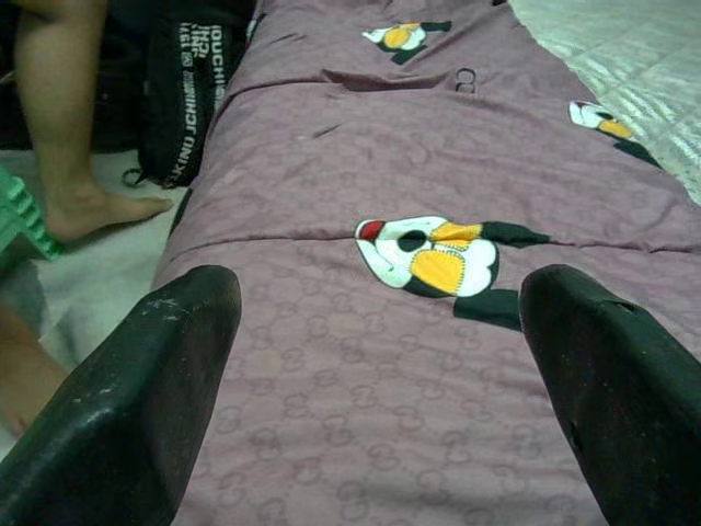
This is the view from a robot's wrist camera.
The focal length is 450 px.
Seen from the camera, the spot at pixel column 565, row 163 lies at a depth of 16 inches.
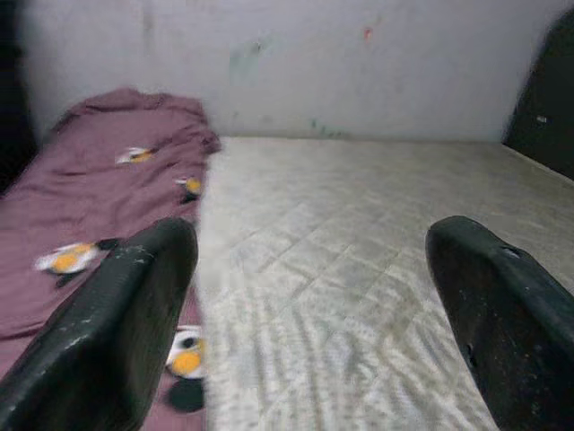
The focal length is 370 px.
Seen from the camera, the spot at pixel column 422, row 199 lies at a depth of 40 inches.
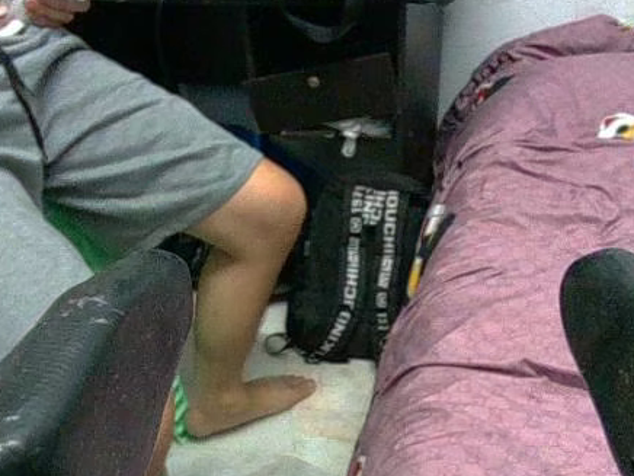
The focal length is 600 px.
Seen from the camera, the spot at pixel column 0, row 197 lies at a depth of 22 inches.
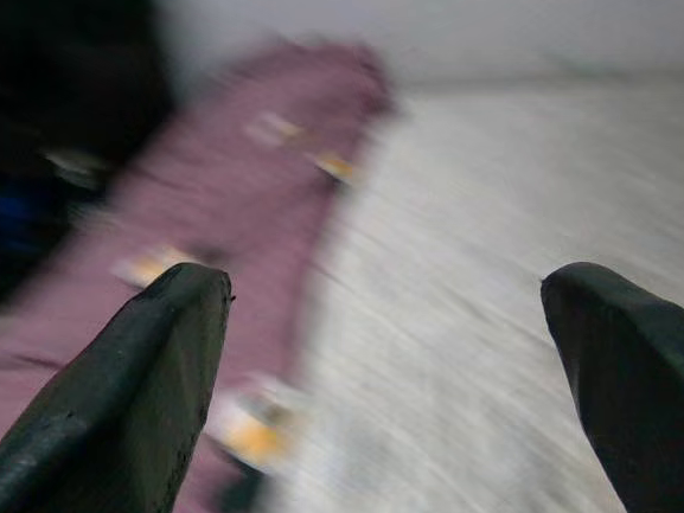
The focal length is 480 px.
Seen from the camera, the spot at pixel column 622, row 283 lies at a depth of 3 inches.
